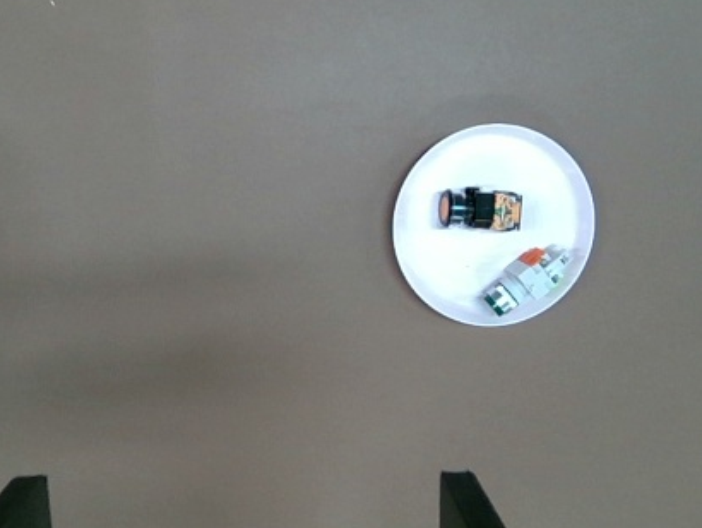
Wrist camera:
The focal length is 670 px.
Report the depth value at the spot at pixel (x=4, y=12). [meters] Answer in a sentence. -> In camera coordinates, the spot at pixel (x=4, y=12) has a depth of 0.552 meters.
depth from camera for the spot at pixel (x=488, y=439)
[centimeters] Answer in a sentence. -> The distance between the lens and the spot at pixel (x=488, y=439) is 66.9 centimeters.
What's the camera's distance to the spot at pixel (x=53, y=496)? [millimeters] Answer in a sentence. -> From where the picture was taken, the spot at pixel (x=53, y=496) is about 630 millimeters away.
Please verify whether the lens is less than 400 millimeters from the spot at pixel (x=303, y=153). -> no
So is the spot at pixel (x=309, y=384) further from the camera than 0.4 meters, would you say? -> yes
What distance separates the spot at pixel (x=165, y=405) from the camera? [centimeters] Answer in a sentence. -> The estimated depth of the spot at pixel (x=165, y=405) from the camera is 62.7 centimeters.
